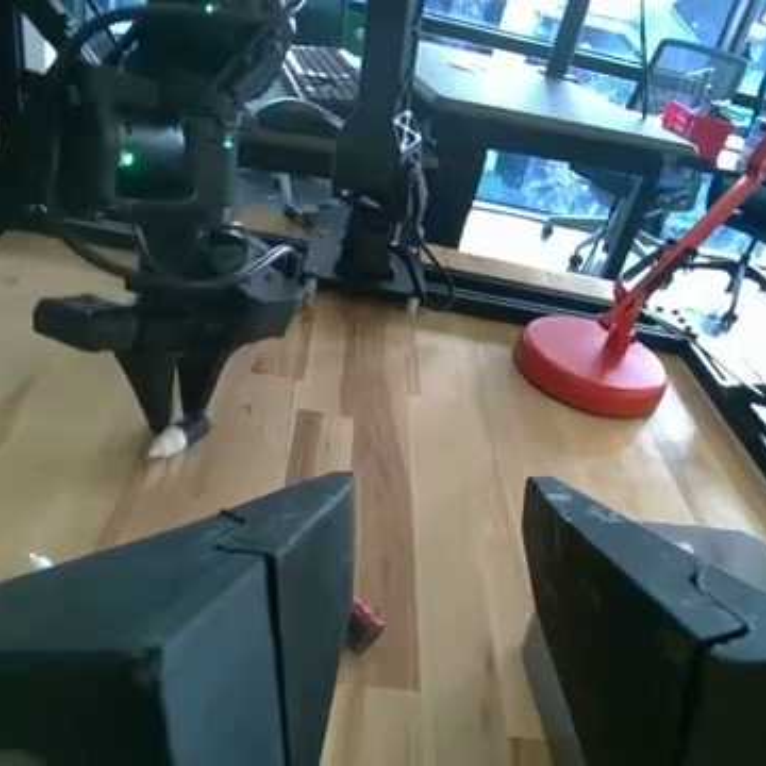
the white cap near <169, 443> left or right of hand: left
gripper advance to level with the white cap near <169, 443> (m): 0.323
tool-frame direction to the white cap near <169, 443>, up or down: down
